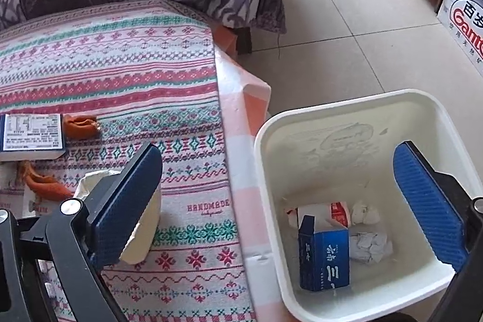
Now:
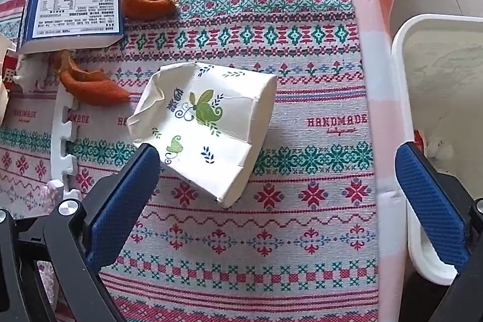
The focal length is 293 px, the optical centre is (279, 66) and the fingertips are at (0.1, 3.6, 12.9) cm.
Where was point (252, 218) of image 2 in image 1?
[155, 276]
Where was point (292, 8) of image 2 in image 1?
[175, 125]
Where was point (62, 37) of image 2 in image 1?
[23, 151]
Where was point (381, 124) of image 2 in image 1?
[243, 206]
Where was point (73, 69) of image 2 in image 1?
[33, 174]
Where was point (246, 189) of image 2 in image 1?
[149, 256]
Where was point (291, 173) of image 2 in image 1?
[179, 244]
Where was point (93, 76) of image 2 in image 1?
[47, 179]
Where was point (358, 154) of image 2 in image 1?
[225, 229]
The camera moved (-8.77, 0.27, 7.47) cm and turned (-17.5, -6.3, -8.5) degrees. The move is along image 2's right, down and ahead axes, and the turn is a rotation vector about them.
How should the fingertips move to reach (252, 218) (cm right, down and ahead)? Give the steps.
Match in image 1: (155, 276)
Lens distortion: too large to triangulate
Estimated depth ≈ 17.0 cm
Right of the camera ≈ -1.8 cm
Down from the camera ≈ 9.8 cm
From the fingertips = (right, down, depth) - fingertips = (-1.8, 9.8, 17.0) - (0.1, 3.6, 12.9) = (-1.9, 6.2, 4.1) cm
Would the fingertips close on that exact spot? no
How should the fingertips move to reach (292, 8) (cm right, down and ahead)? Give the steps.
Match in image 1: (175, 125)
Lens distortion: too large to triangulate
Estimated depth ≈ 22.7 cm
Right of the camera = (x - centre x) * depth / focal length = (292 - 279) * 22.7 / 293 = 1.0 cm
Down from the camera = (y - centre y) * depth / focal length = (8 - 66) * 22.7 / 293 = -4.5 cm
From the fingertips = (right, down, depth) - fingertips = (1.0, -4.5, 22.7) - (0.1, 3.6, 12.9) = (0.9, -8.1, 9.8) cm
Would the fingertips close on that exact spot? no
